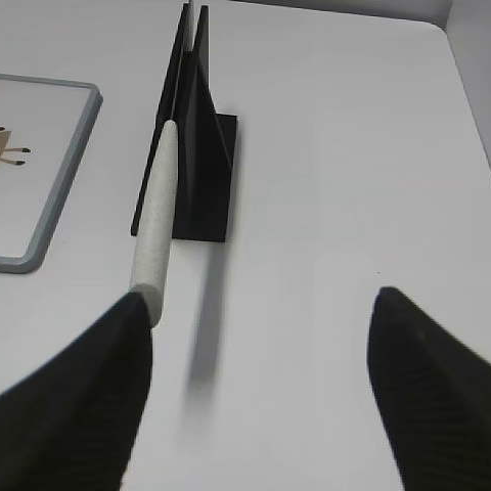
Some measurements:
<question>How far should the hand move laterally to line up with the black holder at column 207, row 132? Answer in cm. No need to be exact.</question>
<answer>left: 4 centimetres</answer>
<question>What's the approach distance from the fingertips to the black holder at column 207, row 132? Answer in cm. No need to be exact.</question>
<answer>31 centimetres</answer>
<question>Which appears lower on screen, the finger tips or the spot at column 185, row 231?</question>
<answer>the finger tips</answer>
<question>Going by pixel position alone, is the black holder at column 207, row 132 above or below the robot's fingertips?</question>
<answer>above</answer>
